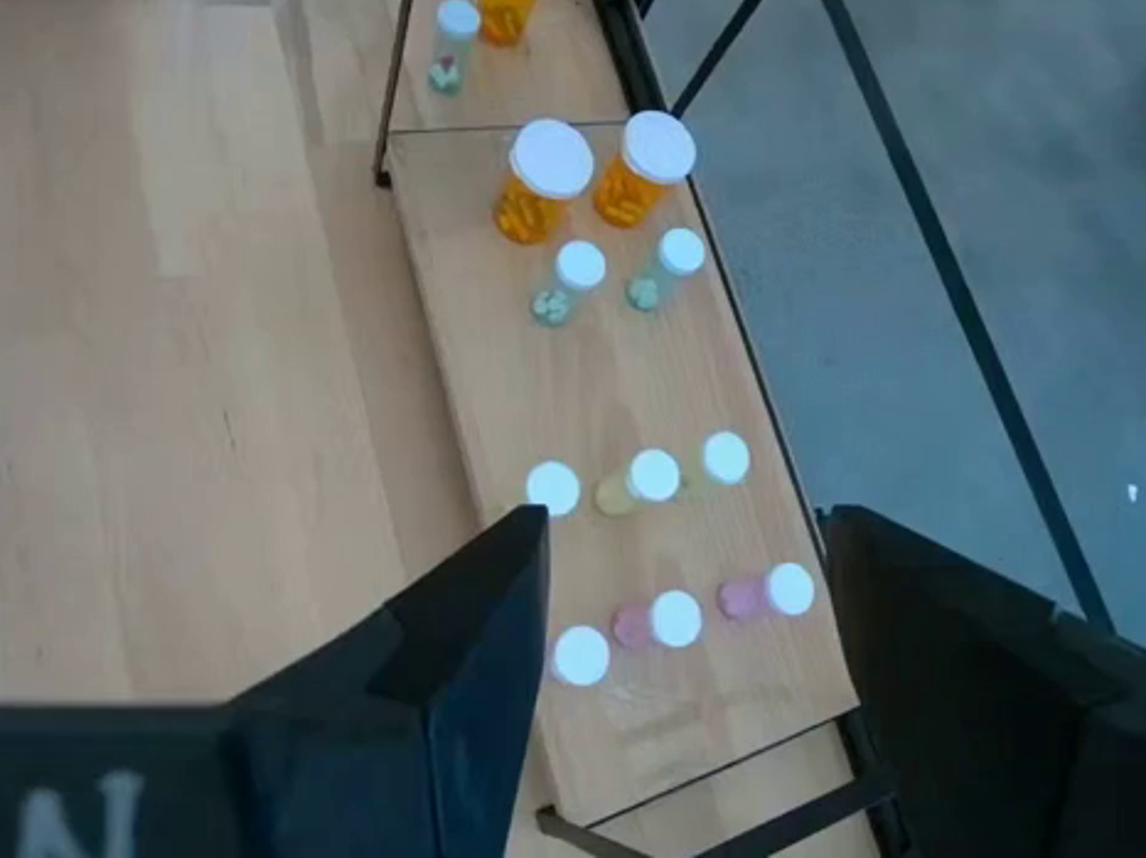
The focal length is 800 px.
Operator: If a laser pointer's dot moved from the white cap seen at (x=552, y=158) to the pink bottle seen at (x=778, y=591) on a screen displaying this picture, would it travel right or left?
a: left
b: right
Robot: b
Operator: Ranking the objects by how close they appear to the image's bottom edge, closest first, does the pink bottle seen at (x=778, y=591) rank above the white cap seen at (x=552, y=158)?
a: yes
b: no
Robot: a
Operator: If image x increased to the left instead, would the x of the pink bottle seen at (x=778, y=591) minus the x of the white cap seen at (x=552, y=158) be positive or negative?
a: positive
b: negative
Robot: b
